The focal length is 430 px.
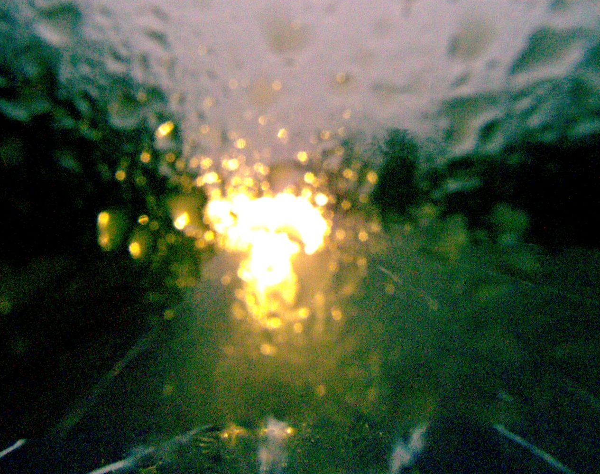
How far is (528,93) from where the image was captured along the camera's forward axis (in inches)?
1563

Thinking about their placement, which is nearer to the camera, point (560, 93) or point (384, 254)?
point (384, 254)

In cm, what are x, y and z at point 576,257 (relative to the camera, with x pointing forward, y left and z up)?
(1107, -678, -48)

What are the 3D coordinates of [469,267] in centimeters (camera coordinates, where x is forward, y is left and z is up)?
(1015, -383, -67)

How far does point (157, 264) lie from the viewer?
1151cm

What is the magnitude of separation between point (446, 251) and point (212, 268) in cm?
680

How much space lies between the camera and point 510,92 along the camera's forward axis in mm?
39559

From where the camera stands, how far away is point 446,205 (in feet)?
94.6

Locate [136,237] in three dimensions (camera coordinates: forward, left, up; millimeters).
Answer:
(20776, 8047, 17)

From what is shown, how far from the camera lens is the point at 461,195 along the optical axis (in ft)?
97.6

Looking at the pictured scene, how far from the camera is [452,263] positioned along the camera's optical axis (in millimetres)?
10739

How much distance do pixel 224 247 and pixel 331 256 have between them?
19.1 feet

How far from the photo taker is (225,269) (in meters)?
10.7

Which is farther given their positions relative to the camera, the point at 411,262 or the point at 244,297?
the point at 411,262

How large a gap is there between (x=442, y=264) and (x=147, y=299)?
6.89m

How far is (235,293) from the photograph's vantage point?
793cm

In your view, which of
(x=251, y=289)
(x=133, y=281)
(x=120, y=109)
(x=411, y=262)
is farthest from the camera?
(x=120, y=109)

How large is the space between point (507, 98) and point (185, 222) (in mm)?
29278

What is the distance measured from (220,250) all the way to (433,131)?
40.5 m

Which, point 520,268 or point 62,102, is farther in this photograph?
point 62,102

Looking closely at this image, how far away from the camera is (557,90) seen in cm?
3552

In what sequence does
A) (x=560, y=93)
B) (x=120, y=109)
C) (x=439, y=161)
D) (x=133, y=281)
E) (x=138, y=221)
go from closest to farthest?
(x=133, y=281) < (x=138, y=221) < (x=560, y=93) < (x=120, y=109) < (x=439, y=161)

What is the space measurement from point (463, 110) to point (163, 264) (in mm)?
44852
